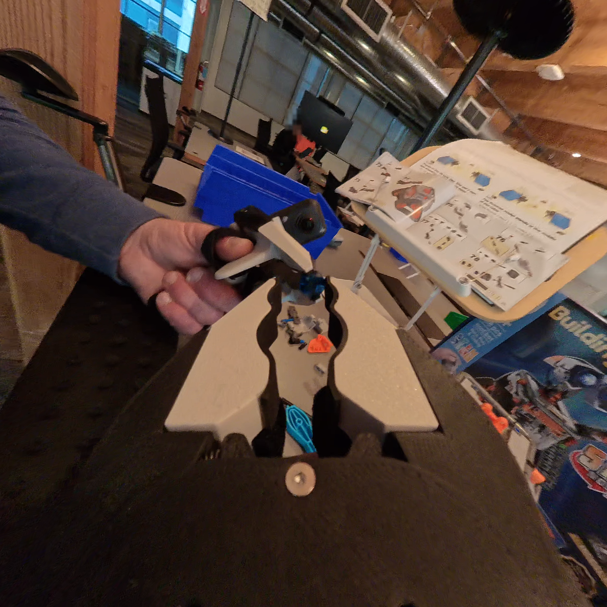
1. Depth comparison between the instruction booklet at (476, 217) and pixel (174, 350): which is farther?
The instruction booklet at (476, 217).
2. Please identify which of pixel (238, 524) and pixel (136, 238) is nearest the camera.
Pixel (238, 524).
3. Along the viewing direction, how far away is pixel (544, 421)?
31.9cm.
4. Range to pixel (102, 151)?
47.0cm.
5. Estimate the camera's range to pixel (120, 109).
367.4cm.
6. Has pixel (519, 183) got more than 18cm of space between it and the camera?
Yes.
